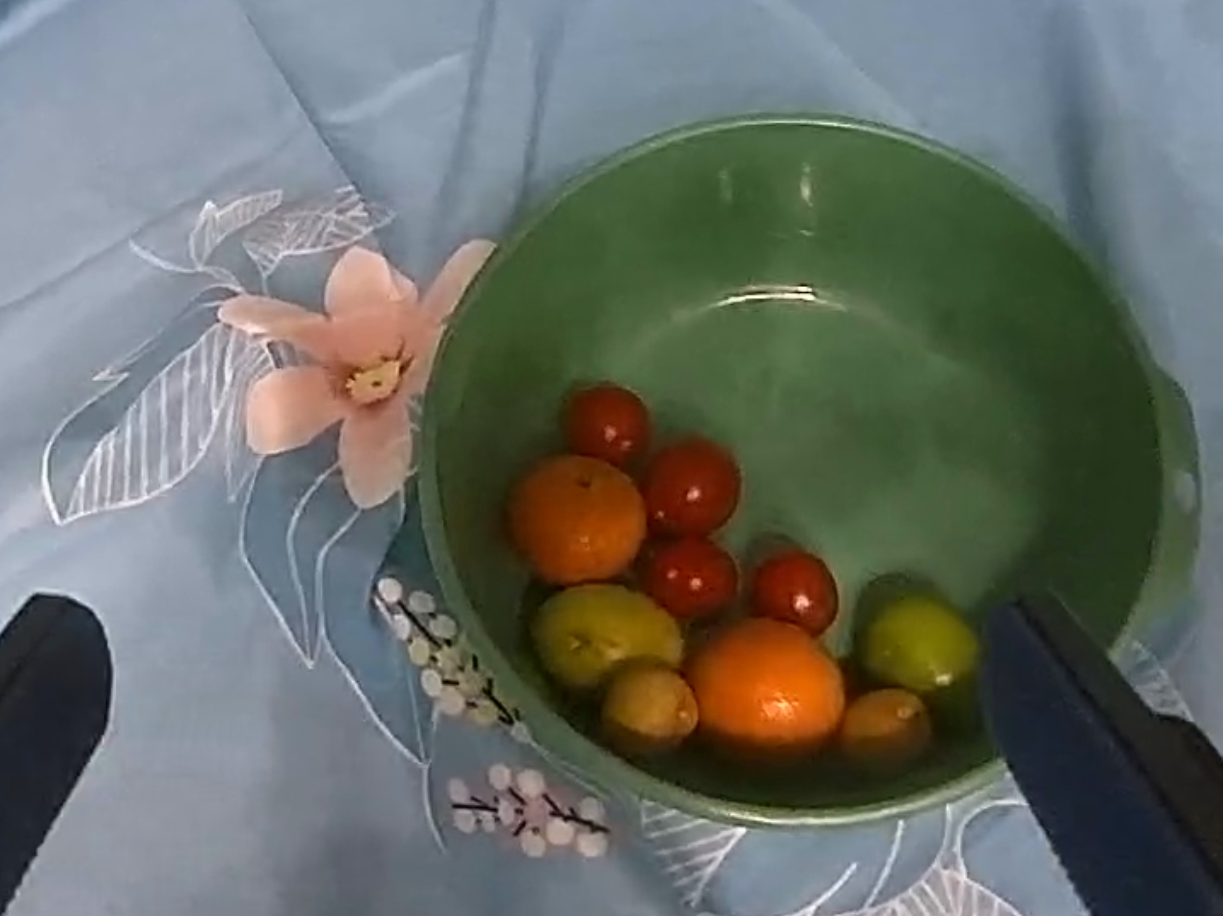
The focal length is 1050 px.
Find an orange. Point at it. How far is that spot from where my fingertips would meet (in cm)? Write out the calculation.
Where the fingertips would meet: pixel (557, 580), depth ≈ 13.1 cm
Orange: pixel (577, 521), depth ≈ 29.8 cm
Forward = object depth - fingertip depth = 29.8 - 13.1 = 16.7 cm
Right of the fingertips ≈ 0.6 cm
Down from the fingertips ≈ 2.7 cm
Distance = sqrt(forward^2 + right^2 + down^2) = sqrt(16.7^2 + 0.6^2 + 2.7^2) = 16.9 cm
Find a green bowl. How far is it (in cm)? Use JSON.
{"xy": [938, 398], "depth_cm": 33.6}
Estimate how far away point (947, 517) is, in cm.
31.8
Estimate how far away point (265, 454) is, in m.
0.319
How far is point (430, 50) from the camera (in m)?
0.432
